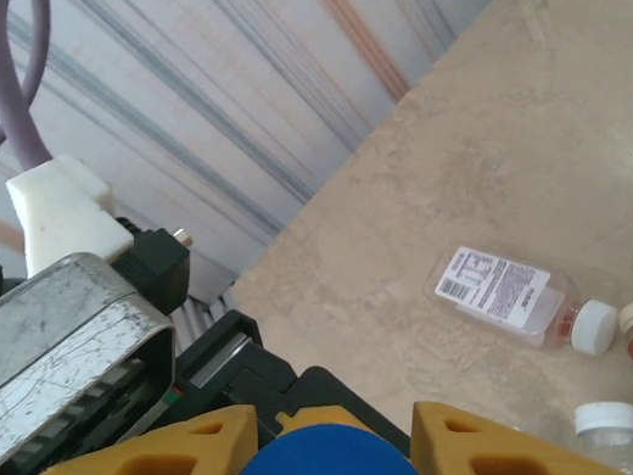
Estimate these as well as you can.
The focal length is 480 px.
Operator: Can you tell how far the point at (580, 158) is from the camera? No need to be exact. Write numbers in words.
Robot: Forty-six centimetres
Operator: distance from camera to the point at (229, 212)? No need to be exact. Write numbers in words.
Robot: Seventy-five centimetres
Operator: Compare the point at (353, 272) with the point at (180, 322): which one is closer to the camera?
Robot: The point at (353, 272)
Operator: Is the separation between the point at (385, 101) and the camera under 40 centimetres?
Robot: No
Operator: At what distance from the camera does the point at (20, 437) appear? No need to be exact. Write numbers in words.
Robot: Eight centimetres
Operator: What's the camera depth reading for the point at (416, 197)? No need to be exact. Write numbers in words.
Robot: Fifty-eight centimetres
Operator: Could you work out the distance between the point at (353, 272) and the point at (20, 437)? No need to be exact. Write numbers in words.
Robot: Fifty-one centimetres
